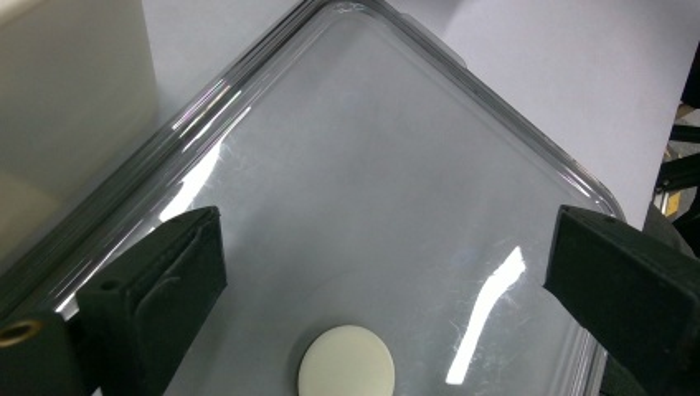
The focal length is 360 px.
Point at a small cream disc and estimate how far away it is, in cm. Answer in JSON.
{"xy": [345, 368], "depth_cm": 12.5}
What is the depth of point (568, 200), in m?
0.187
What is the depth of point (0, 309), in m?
0.102
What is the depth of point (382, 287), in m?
0.142
